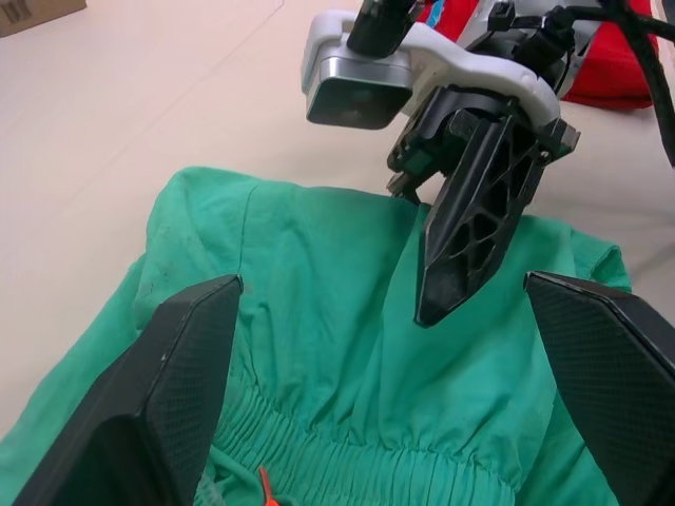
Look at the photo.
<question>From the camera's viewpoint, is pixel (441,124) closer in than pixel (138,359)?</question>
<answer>no</answer>
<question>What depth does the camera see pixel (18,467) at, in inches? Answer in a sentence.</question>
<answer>Along the camera's viewing axis, pixel (18,467) is 6.1 inches out.</answer>
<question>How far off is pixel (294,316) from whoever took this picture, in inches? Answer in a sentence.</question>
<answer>Looking through the camera, pixel (294,316) is about 7.0 inches away.</answer>
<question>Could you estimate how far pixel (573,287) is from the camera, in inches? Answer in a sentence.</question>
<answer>From the lens, pixel (573,287) is about 3.2 inches away.</answer>
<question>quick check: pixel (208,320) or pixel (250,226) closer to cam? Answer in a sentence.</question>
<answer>Depth-wise, of pixel (208,320) and pixel (250,226), the nearer is pixel (208,320).</answer>
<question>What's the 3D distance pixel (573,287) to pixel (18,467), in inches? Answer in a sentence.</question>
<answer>Taking depth into account, pixel (573,287) and pixel (18,467) are 7.8 inches apart.</answer>
